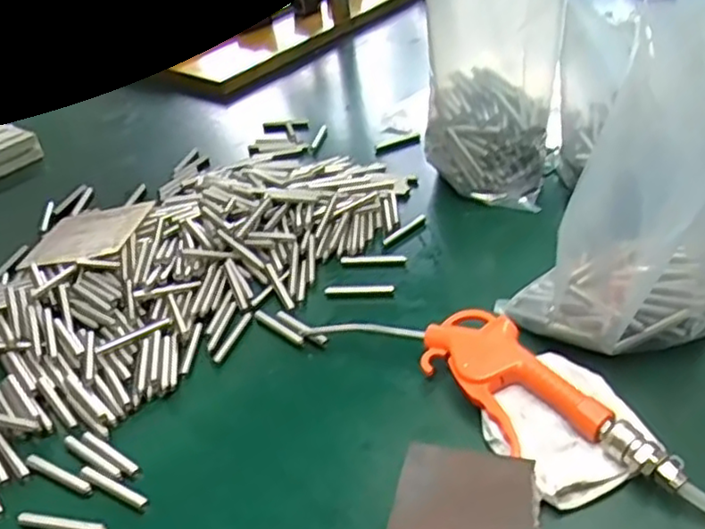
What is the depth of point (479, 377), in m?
0.467
